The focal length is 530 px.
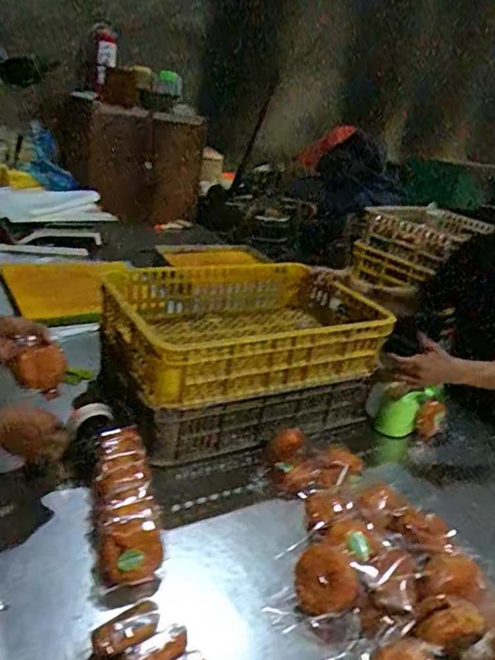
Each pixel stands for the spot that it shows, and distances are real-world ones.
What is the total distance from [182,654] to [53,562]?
1.054 ft

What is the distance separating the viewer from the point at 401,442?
1319mm

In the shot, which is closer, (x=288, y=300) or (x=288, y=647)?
(x=288, y=647)

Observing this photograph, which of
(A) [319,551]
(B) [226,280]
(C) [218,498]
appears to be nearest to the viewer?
(A) [319,551]

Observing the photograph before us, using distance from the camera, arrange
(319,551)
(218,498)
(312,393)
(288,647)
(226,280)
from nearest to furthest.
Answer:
(288,647)
(319,551)
(218,498)
(312,393)
(226,280)

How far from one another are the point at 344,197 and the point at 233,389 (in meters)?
0.861

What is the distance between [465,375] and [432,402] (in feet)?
0.351

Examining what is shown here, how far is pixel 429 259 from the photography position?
180.0 cm

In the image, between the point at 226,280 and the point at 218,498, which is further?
the point at 226,280

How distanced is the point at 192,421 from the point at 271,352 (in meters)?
0.220

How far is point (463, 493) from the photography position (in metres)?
1.141

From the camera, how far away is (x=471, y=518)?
1.071m

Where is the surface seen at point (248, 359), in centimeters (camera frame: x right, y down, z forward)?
(0.2, 6.1, 110.1)

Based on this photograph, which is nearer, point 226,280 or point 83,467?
point 83,467

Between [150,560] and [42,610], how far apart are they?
0.558ft

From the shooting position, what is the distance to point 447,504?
3.573 feet

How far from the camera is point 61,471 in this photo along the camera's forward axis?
1.044 meters

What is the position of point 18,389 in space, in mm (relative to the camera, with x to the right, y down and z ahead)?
(-458, 119, 1056)

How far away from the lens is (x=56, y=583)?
837 millimetres

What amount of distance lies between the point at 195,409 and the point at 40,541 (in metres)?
0.367

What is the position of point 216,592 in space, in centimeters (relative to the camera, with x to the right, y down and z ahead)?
(-4.8, 41.5, 83.5)

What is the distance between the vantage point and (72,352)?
62.44 inches

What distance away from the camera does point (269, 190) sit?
4.686ft
